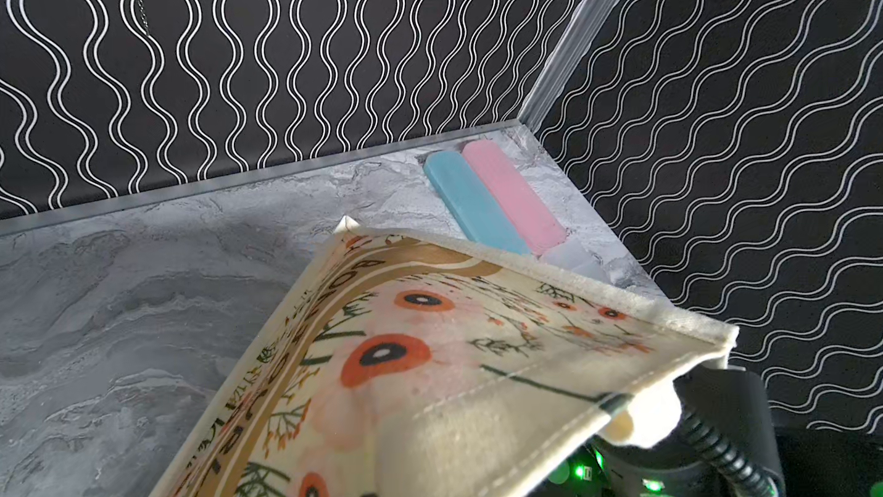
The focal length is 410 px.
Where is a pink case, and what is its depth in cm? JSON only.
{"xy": [513, 199], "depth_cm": 66.7}
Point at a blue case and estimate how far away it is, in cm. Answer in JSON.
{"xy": [472, 205], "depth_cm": 64.4}
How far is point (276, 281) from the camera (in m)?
0.496
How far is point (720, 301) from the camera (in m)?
0.638
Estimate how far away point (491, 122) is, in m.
0.782
